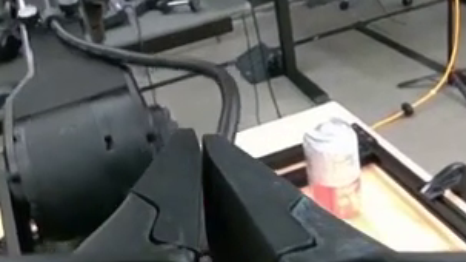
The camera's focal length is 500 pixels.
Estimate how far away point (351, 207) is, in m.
0.640
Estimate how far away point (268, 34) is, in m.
3.363
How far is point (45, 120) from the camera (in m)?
0.218
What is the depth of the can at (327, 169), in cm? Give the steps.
Physical size ≈ 6.4 cm
Edge pixels: (308, 172), (360, 166)
Size in pixels = √((360 - 308)² + (172 - 166)²) = 52 px
Depth = focal length × physical size / size in pixels = 500 × 6.4 / 52 = 61.5 cm
